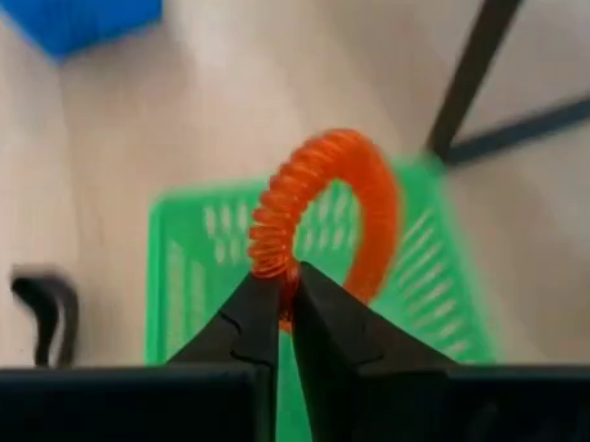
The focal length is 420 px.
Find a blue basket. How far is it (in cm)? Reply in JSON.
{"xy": [73, 13], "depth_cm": 27.1}
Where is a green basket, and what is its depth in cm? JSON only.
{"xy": [202, 217], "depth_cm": 17.6}
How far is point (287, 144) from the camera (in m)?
0.245
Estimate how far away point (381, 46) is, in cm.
27.1
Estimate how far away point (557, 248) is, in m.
0.199
